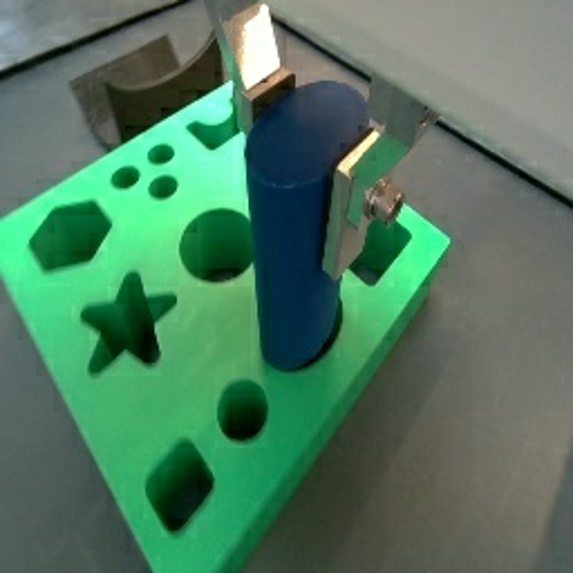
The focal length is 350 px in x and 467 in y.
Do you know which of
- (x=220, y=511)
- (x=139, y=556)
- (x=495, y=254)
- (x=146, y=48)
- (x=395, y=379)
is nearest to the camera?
(x=220, y=511)

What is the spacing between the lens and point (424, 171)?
35.9 cm

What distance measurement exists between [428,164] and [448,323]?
0.15 m

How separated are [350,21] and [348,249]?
6.8 centimetres

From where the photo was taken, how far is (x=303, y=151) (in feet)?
0.40

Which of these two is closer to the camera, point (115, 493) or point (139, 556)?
point (115, 493)

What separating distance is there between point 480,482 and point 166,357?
19.9 centimetres

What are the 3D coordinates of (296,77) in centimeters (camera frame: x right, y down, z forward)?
(2.1, -20.0, 43.9)

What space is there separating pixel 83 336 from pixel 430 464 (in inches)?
8.61

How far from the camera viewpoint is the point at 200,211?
251mm

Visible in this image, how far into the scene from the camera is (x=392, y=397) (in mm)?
241

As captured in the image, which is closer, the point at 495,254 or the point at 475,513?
the point at 475,513

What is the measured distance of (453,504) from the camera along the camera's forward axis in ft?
0.69

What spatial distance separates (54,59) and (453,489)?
0.56 m

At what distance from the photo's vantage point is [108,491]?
8.20 inches

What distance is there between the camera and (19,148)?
0.36 meters

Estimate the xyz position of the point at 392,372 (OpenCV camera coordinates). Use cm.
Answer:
(8.1, 4.5, 25.1)

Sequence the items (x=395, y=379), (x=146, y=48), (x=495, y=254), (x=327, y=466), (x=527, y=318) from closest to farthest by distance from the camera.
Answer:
1. (x=327, y=466)
2. (x=395, y=379)
3. (x=527, y=318)
4. (x=495, y=254)
5. (x=146, y=48)

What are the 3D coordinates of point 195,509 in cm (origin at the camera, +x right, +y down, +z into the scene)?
(-4.9, 9.6, 20.3)

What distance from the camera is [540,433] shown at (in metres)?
0.23

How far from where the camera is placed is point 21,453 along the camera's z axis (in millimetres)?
217

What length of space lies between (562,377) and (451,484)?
114 millimetres

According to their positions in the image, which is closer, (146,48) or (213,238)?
(213,238)
